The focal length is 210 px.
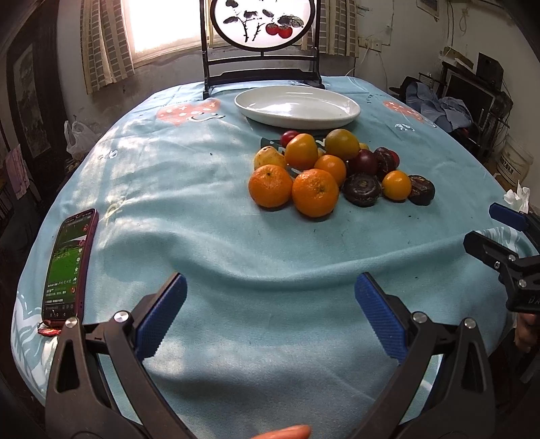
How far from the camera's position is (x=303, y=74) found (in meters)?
0.55

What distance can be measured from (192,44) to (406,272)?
1.34 m

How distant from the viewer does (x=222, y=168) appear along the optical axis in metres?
0.26

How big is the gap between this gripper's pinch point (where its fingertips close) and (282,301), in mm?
31

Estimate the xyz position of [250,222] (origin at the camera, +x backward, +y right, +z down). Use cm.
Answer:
(-19.7, -1.9, 0.8)

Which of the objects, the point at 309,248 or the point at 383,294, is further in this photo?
the point at 309,248

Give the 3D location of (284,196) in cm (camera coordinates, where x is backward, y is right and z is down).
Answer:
(-19.7, 1.4, -1.7)

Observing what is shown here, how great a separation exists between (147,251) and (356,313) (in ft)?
0.61

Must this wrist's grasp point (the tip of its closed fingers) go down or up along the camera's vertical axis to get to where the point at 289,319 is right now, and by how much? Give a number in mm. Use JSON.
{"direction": "down", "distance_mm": 39}

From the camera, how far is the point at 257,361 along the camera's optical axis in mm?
104

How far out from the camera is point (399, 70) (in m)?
1.01

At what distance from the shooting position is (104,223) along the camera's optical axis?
19.5 centimetres

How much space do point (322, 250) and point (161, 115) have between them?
44.7 cm

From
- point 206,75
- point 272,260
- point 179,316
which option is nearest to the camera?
point 179,316

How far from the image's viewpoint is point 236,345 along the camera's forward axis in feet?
0.38

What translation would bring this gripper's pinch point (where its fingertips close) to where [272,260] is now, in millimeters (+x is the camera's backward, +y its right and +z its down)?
(-37, 3, 3)

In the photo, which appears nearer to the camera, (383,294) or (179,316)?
(383,294)

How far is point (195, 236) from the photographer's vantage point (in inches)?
6.91

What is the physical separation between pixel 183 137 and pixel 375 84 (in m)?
1.41

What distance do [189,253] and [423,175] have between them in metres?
0.33

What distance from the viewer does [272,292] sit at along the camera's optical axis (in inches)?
5.56

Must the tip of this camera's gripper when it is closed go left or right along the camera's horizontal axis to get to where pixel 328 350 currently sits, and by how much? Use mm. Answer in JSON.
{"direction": "right", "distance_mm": 37}

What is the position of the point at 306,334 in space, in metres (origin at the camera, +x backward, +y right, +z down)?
(-0.123, 0.025, 0.082)

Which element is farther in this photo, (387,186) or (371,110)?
(371,110)

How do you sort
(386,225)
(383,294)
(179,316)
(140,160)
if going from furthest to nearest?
(140,160)
(386,225)
(179,316)
(383,294)

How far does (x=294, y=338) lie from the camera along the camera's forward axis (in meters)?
0.12

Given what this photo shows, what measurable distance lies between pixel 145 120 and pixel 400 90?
1.45 metres
